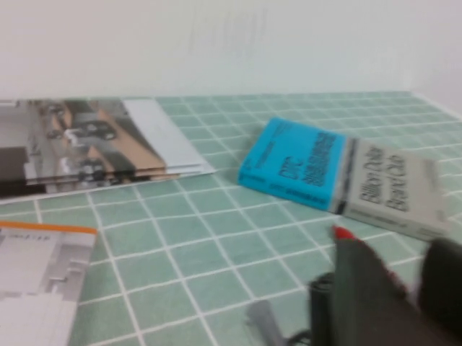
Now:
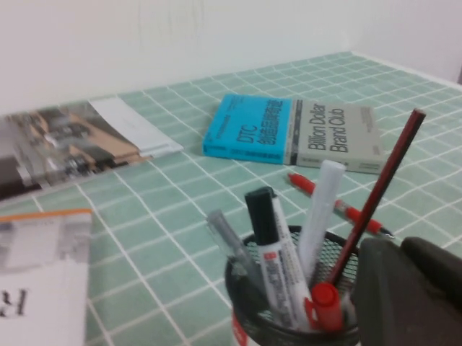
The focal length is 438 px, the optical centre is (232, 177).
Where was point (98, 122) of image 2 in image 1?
[127, 125]
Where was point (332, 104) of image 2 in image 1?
[389, 148]
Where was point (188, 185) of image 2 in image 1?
[214, 218]
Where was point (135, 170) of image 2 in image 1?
[157, 188]
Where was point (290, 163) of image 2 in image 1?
[336, 211]
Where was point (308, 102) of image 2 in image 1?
[363, 142]
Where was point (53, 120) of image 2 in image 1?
[78, 114]
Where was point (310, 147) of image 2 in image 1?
[362, 197]
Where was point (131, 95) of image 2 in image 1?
[167, 100]
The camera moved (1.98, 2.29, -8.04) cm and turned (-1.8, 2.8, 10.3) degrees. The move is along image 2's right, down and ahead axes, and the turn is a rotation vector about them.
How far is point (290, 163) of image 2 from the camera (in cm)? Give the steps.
Same point in image 1: (336, 211)
Lens distortion: small
With the camera's turn undone = (336, 211) rotated by (1.8, -2.8, -10.3) degrees = (317, 180)
Shift in x = 317 - 290 = 27 px
Pixels from centre = 317 - 232 = 85 px
Depth = (focal length * move right - pixels from centre * move ahead) / shift = (438 * 1.98 - 85 * (-8.04)) / 27 = (867.24 - (-683.4)) / 27 = 1550.64 / 27 = 57.4 cm
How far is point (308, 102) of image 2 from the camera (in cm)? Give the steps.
Same point in image 1: (363, 142)
Lens distortion: small
With the camera's turn undone = (363, 142) rotated by (1.8, -2.8, -10.3) degrees = (331, 108)
Shift in x = 331 - 308 = 23 px
Pixels from centre = 331 - 232 = 99 px
Depth = (focal length * move right - pixels from centre * move ahead) / shift = (438 * 1.98 - 99 * (-8.04)) / 23 = (867.24 - (-795.96)) / 23 = 1663.2 / 23 = 72.3 cm
